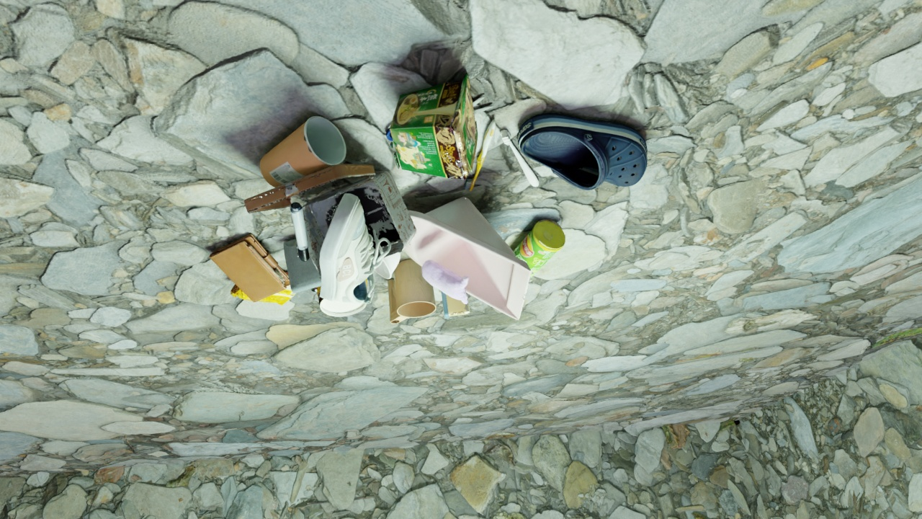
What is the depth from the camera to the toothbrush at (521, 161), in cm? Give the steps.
Opposite edges: (501, 129), (538, 187)
Physical size across the line of sight ≈ 11.7 cm
Apparent size = √((538 - 501)² + (187 - 129)²) = 69 px
Focal length ≈ 660 px
Distance = focal length × physical size / apparent size = 660 × 11.7 / 69 = 111.9 cm
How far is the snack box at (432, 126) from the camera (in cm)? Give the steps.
Opposite edges: (465, 74), (465, 179)
Physical size across the line of sight ≈ 15.1 cm
Apparent size = 179 - 74 = 105 px
Distance = focal length × physical size / apparent size = 660 × 15.1 / 105 = 94.9 cm
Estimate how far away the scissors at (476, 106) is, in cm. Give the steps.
Opposite edges: (386, 138), (491, 101)
Physical size across the line of sight ≈ 17.1 cm
Apparent size = √((491 - 386)² + (138 - 101)²) = 111 px
Distance = focal length × physical size / apparent size = 660 × 17.1 / 111 = 101.7 cm
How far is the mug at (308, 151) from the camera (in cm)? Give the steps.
Opposite edges: (259, 165), (342, 135)
Physical size across the line of sight ≈ 13.3 cm
Apparent size = √((342 - 259)² + (165 - 135)²) = 88 px
Distance = focal length × physical size / apparent size = 660 × 13.3 / 88 = 99.8 cm
